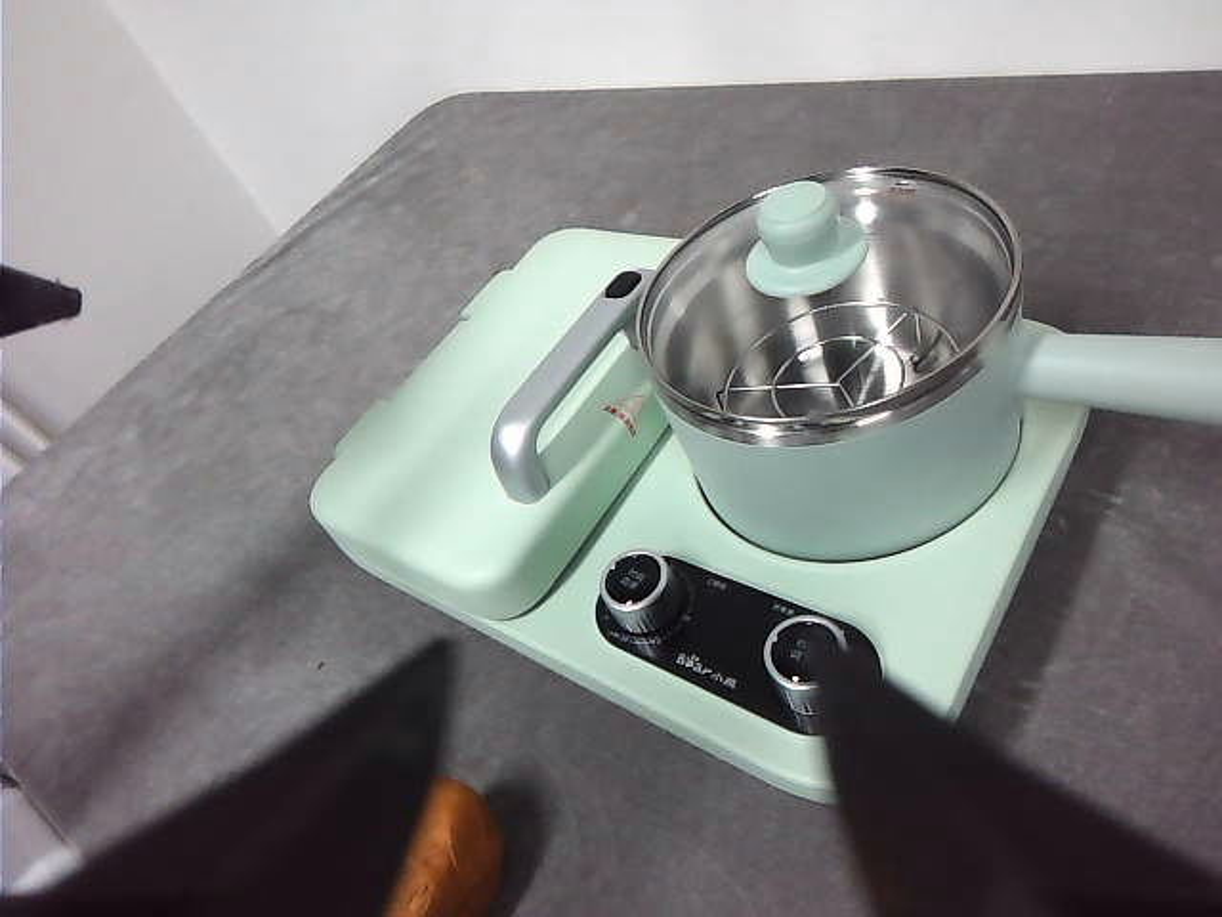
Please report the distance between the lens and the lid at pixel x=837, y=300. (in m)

Roughly 0.356 m.

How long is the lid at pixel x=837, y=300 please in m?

Roughly 0.151 m.

